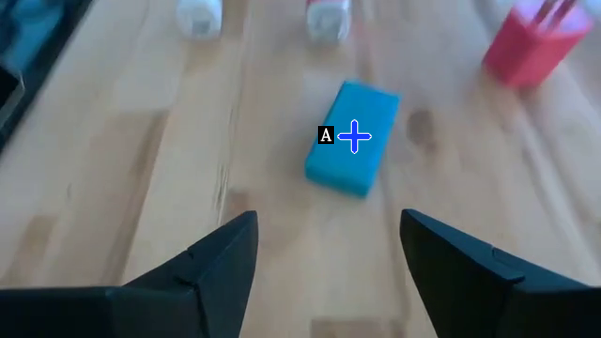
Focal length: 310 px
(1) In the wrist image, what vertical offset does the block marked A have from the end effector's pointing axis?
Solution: 0.6 inches up.
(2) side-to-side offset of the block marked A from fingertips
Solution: 0.6 inches right.
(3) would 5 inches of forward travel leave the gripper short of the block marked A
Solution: No.
